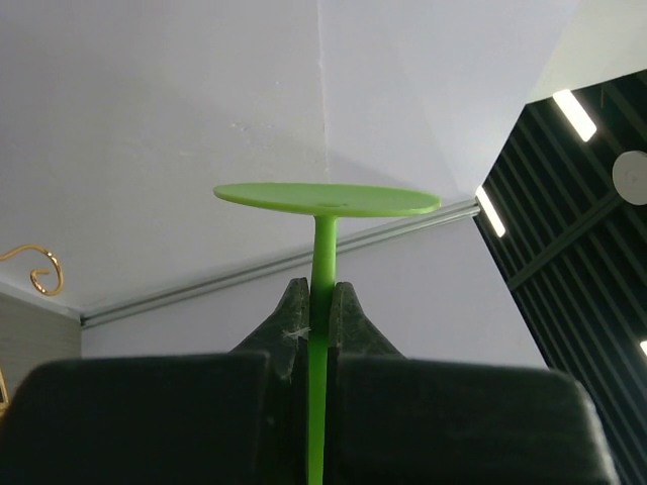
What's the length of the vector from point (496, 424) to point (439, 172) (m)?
Best guess: 0.805 meters.
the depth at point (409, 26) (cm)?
About 46.3 centimeters.
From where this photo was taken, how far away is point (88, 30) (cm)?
I'd estimate 35.6 centimeters.
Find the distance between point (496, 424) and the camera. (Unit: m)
Approximately 0.031 meters.
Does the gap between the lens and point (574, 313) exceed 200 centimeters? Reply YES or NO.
YES
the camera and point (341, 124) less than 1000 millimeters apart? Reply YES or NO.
YES
